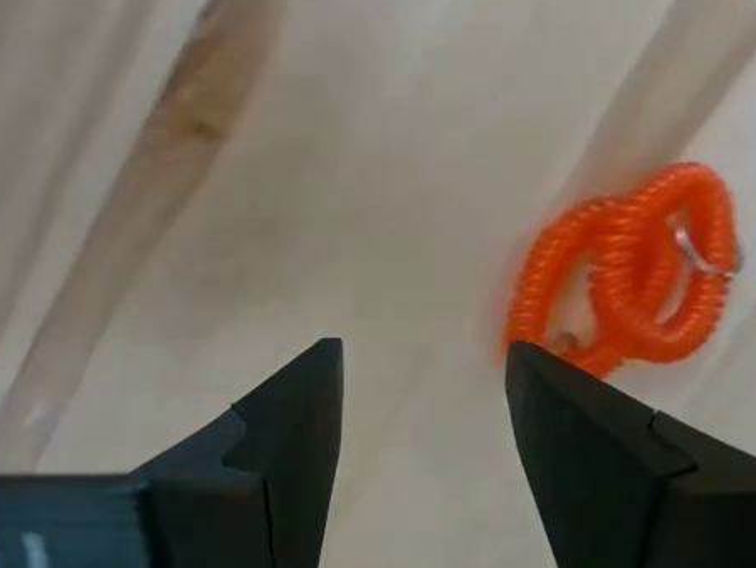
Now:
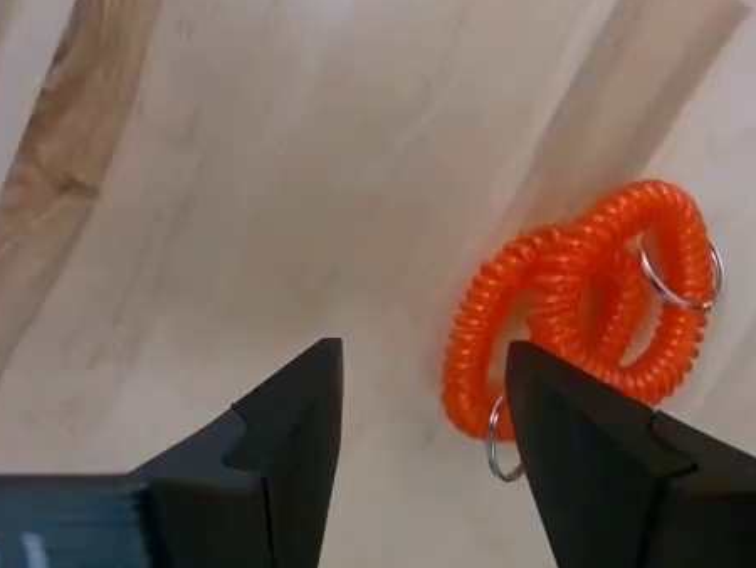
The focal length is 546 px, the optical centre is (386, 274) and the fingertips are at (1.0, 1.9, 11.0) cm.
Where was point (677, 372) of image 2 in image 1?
[703, 331]
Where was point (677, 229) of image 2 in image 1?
[709, 207]
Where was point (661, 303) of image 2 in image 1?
[691, 271]
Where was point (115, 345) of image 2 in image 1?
[218, 284]
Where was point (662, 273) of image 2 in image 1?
[694, 244]
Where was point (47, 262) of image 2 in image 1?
[172, 199]
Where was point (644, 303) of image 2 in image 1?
[677, 270]
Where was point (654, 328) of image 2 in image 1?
[685, 293]
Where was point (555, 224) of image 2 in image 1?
[607, 196]
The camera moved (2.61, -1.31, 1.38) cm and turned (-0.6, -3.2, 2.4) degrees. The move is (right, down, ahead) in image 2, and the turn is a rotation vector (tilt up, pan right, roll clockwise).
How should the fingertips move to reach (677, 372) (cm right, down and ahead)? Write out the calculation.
In image 1: (703, 331)
Lens distortion: small
With the camera's turn undone = (703, 331) rotated by (0.6, 3.2, -2.4) degrees = (747, 313)
Parallax in x = 747 - 677 = 70 px
Pixels from centre = 747 - 386 = 361 px
Depth = (focal length · move right - pixels from centre · move ahead) / parallax = (546 · 2.61 - 361 · 1.38) / 70 = (1425.06 - 498.18) / 70 = 926.88 / 70 = 13.2 cm
Right of the camera = (x - centre x) · depth / focal length = (677 - 386) · 13.2 / 546 = 7.0 cm
Down from the camera = (y - centre y) · depth / focal length = (372 - 274) · 13.2 / 546 = 2.4 cm
Offset = (right, down, depth) - fingertips = (7.0, 2.4, 13.2) - (1.0, 1.9, 11.0) = (6.0, 0.5, 2.2) cm
Is that point where the fingertips would close? no
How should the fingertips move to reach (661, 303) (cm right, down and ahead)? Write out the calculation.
In image 1: (691, 271)
Lens distortion: small
With the camera's turn undone = (691, 271) rotated by (0.6, 3.2, -2.4) degrees = (732, 251)
Parallax in x = 732 - 661 = 71 px
Pixels from centre = 732 - 386 = 346 px
Depth = (focal length · move right - pixels from centre · move ahead) / parallax = (546 · 2.61 - 346 · 1.38) / 71 = (1425.06 - 477.48) / 71 = 947.58 / 71 = 13.3 cm
Right of the camera = (x - centre x) · depth / focal length = (661 - 386) · 13.3 / 546 = 6.7 cm
Down from the camera = (y - centre y) · depth / focal length = (303 - 274) · 13.3 / 546 = 0.7 cm
Offset = (right, down, depth) - fingertips = (6.7, 0.7, 13.3) - (1.0, 1.9, 11.0) = (5.7, -1.2, 2.3) cm
Is that point where the fingertips would close? no
